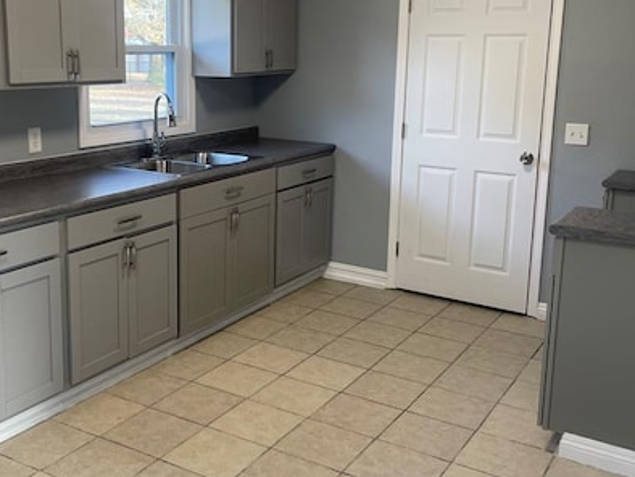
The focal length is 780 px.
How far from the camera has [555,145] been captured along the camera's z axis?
14.4 feet

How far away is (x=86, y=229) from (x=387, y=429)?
4.84ft

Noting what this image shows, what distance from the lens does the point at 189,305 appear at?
3863 mm

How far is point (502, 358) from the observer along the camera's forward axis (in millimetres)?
4034

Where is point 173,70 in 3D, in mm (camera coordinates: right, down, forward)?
(-844, -988, 4470)

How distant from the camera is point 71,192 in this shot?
10.6 feet

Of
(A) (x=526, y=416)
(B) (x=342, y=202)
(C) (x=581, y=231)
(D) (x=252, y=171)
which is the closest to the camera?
(C) (x=581, y=231)

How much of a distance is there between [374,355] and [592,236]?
1.44m

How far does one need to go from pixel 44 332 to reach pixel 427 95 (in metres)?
2.71

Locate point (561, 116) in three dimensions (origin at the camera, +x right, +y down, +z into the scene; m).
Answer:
(1.31, -0.66, 4.35)

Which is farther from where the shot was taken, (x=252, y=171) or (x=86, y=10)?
(x=252, y=171)

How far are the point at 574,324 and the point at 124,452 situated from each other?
174 cm

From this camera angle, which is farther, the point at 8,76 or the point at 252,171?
the point at 252,171

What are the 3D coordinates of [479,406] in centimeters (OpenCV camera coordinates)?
(69, 73, 349)

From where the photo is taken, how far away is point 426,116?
4718 millimetres

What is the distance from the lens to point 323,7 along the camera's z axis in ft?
16.1

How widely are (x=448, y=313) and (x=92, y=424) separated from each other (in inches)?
90.8

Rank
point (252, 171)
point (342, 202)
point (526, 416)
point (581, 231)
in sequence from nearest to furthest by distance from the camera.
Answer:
point (581, 231)
point (526, 416)
point (252, 171)
point (342, 202)

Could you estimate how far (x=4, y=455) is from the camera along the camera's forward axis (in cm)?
285

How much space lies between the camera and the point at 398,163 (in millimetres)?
4859

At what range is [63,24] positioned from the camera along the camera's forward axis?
10.6 feet

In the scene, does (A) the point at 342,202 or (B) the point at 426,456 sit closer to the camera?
(B) the point at 426,456

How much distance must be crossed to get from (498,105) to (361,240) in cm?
123
